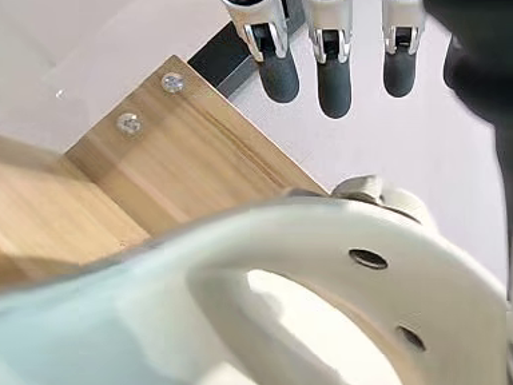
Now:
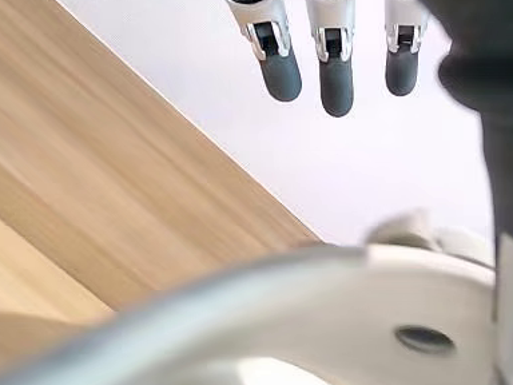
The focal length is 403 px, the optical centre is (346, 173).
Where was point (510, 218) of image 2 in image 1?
on the gripper
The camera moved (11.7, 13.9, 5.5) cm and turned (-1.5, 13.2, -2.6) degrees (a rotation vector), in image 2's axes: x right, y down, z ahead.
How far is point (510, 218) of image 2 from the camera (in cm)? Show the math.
In image 1: it moves with the camera, so can't triangulate
Depth by eye ≈ 6.1 cm
